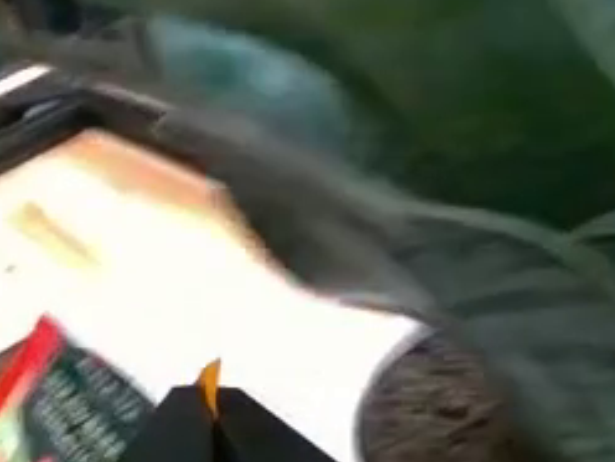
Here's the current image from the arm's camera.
| depth at pixel <499, 316> (cm) | 11 |
| measured depth of pixel <457, 383> (cm) | 18 |
| camera-to-pixel <534, 108> distance (cm) | 9 |
| spatial distance pixel <38, 249> to pixel <331, 373> (cm) | 19 |
| pixel <499, 316> / pixel <457, 383> distance (cm) | 7 |
| measured distance pixel <534, 108> to pixel <358, 38> (cm) | 2 |
| pixel <38, 249> distance to camera (cm) | 40 |
